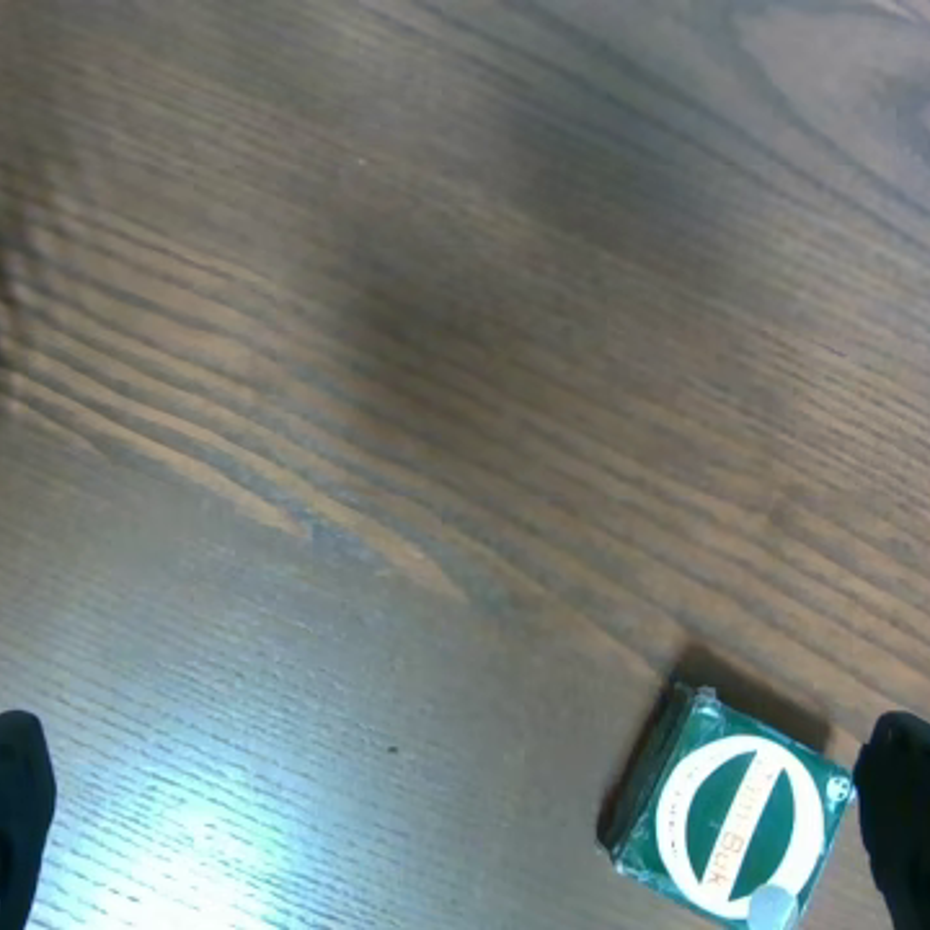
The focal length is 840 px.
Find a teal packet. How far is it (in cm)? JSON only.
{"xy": [719, 830], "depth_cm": 26.6}
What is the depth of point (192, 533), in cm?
28.8
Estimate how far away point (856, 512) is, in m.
0.312
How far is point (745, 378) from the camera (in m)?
0.316
